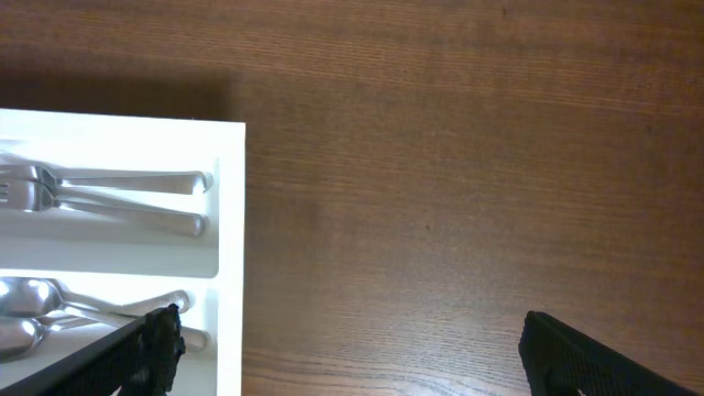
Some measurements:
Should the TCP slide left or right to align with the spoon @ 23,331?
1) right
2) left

2

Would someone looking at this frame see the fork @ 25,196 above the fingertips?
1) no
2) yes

2

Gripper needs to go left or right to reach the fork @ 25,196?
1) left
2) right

1

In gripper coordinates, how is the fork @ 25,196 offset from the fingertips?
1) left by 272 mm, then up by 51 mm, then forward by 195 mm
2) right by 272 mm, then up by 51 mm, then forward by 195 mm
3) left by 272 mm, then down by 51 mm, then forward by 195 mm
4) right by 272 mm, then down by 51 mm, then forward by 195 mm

3

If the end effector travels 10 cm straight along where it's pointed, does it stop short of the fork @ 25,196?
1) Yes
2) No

1

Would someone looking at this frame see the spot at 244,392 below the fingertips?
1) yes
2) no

1

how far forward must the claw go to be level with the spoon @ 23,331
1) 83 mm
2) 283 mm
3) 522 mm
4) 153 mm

4

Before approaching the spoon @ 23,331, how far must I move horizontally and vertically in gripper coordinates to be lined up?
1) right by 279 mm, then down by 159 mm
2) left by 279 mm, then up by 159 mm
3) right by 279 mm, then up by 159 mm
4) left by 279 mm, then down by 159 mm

4

